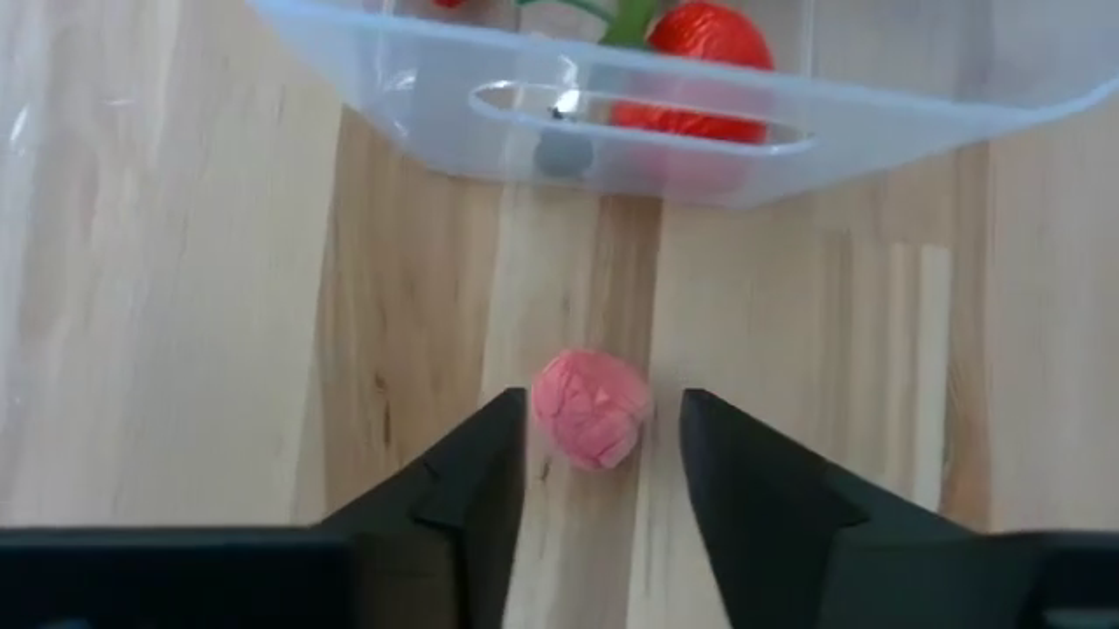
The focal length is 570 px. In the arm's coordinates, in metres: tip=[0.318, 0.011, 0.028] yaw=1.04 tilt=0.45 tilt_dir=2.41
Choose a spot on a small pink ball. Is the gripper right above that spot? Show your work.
Small pink ball: at (591, 406)
Spot straight below the gripper: (600, 412)
Gap right in the picture ≈ -0.002 m
Gap up in the picture ≈ 0.001 m
Picture right, in the arm's axes = (cos(yaw), sin(yaw)) = (cos(1.04), sin(1.04)) = (0.506, 0.862)
Picture up, in the arm's axes = (-sin(yaw), cos(yaw)) = (-0.862, 0.506)
Move = gap right * picture right + gap up * picture up = -0.002 * (0.506, 0.862) + 0.001 * (-0.862, 0.506) = (-0.002, -0.001) m
Target = tip + move = (0.318, 0.011) + (-0.002, -0.001) = (0.316, 0.010) m
Length of the move = sqrt((-0.002)^2 + (-0.001)^2) = 0.002 m
Lined up (within 0.02 m)? 0.002 < 0.02, so yes
